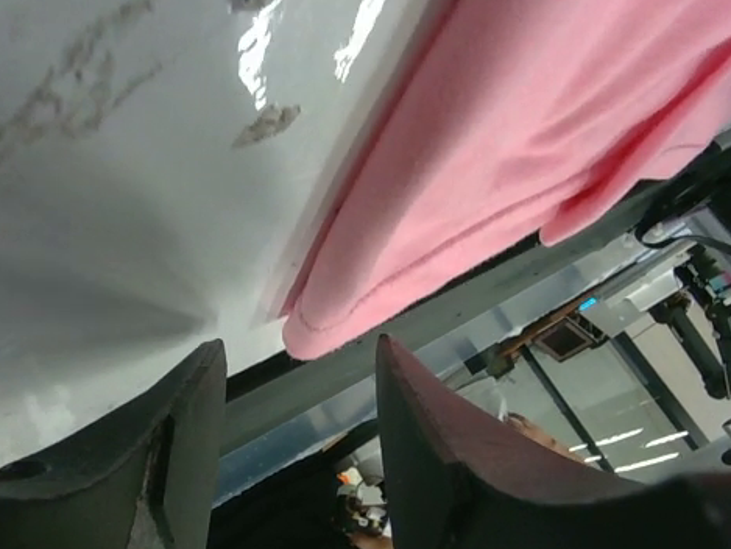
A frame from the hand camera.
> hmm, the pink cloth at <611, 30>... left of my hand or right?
right
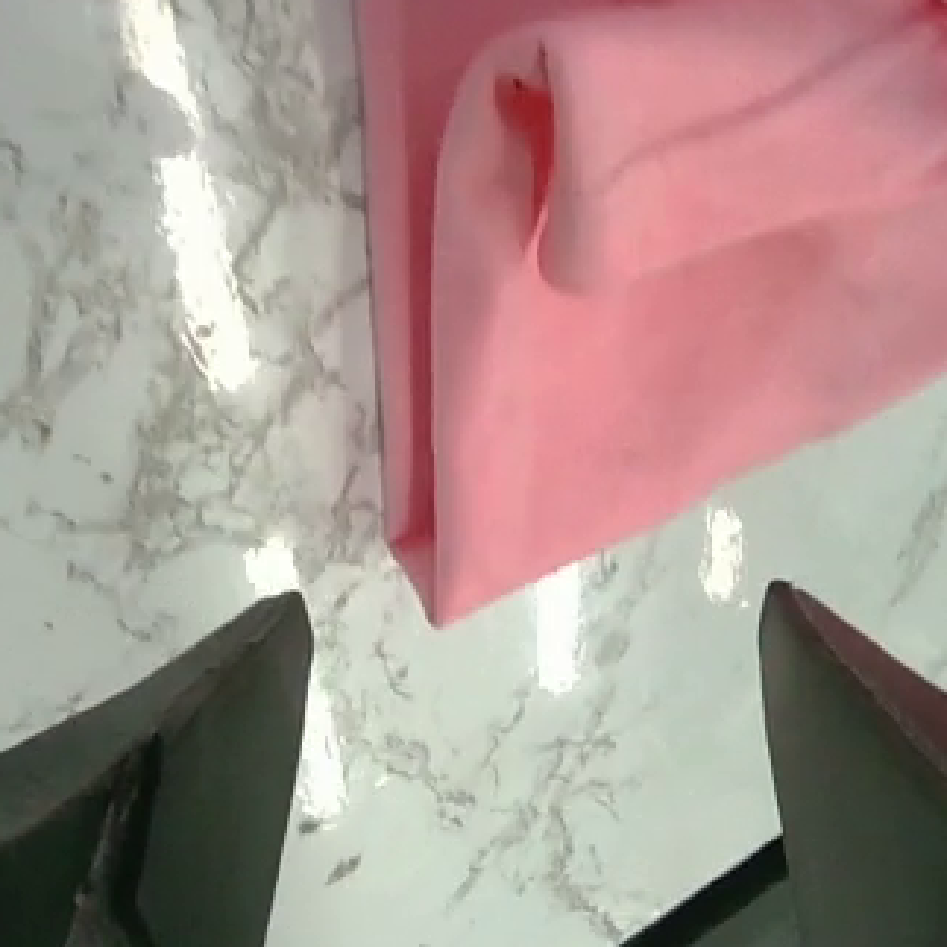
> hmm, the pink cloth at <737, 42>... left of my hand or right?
right
